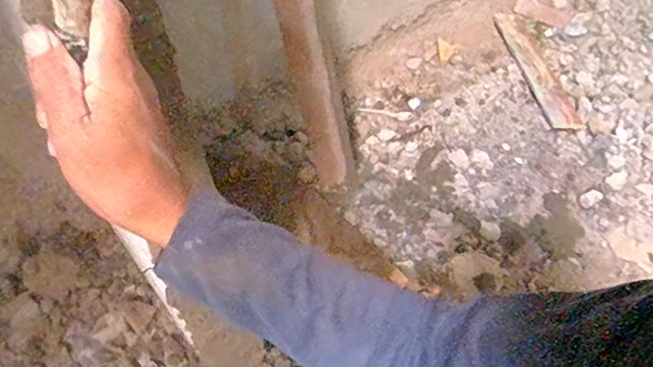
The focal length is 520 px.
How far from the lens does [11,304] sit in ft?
3.405

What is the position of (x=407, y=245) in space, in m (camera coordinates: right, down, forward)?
(0.172, 0.131, 1.066)

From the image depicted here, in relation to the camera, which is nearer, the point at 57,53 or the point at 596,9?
the point at 57,53

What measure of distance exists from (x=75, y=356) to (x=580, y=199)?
1089 millimetres

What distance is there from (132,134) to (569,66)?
4.823 ft

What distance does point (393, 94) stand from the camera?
1.388m

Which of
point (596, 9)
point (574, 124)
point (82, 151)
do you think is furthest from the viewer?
point (596, 9)

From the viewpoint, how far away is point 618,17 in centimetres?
167.0

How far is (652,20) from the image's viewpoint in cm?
166.1

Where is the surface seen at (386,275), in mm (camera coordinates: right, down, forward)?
(121, 183, 1010)

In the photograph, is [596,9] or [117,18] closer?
[117,18]

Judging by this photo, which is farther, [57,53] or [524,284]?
[524,284]

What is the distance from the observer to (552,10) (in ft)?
5.519

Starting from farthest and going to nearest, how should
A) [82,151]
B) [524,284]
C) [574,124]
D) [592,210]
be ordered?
[574,124]
[592,210]
[524,284]
[82,151]

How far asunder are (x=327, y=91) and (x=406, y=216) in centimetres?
31.6

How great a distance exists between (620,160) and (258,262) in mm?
1195

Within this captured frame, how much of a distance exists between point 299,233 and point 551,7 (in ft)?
4.029

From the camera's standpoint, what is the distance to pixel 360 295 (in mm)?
371

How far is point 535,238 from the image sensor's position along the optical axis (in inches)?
42.65

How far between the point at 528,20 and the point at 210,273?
1588 millimetres

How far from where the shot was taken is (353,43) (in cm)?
133.0

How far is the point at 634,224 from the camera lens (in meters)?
1.097

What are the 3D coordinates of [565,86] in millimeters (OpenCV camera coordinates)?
(675, -271, 1421)
